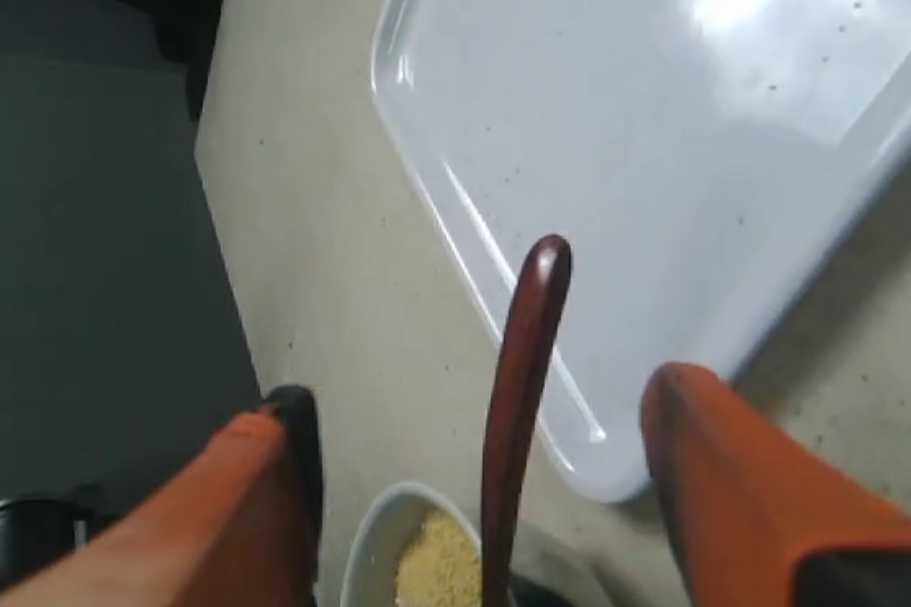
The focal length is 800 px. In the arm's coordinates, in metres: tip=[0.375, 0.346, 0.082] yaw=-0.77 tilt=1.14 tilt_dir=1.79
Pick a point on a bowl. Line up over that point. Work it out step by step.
Bowl: pixel (365, 563)
Where the gripper would land: (890, 430)
Gap right in the picture ≈ -0.160 m
Gap up in the picture ≈ -0.056 m
Picture right, in the arm's axes = (cos(yaw), sin(yaw)) = (cos(-0.77), sin(-0.77)) = (0.718, -0.696)
Picture up, in the arm's axes = (-sin(yaw), cos(yaw)) = (0.696, 0.718)
Move = gap right × picture right + gap up × picture up = -0.160 × (0.718, -0.696) + (-0.056) × (0.696, 0.718) = (-0.154, 0.071) m
New position = tip + move = (0.375, 0.346) + (-0.154, 0.071) = (0.221, 0.417) m
Length of the move = √((-0.154)² + 0.071²) = 0.170 m
Lined up to begin with (within 0.02 m)? 0.170 ≥ 0.02, so no
